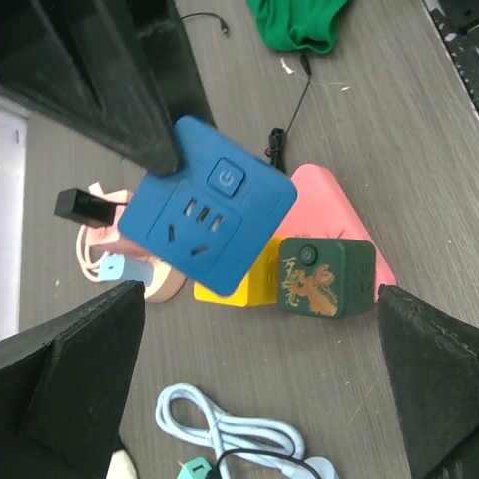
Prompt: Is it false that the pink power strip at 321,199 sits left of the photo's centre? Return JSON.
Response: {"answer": "yes"}

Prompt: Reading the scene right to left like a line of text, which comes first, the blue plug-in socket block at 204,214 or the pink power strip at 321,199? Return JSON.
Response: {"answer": "the pink power strip"}

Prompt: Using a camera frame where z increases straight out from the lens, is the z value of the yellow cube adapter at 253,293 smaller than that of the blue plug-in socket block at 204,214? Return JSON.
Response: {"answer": "no"}

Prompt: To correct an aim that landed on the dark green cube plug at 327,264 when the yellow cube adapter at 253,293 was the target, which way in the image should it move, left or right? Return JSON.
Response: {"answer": "left"}

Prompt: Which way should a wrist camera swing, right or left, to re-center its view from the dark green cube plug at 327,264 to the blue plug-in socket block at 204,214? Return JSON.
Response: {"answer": "left"}

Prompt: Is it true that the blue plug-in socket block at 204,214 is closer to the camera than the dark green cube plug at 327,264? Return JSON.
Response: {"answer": "yes"}

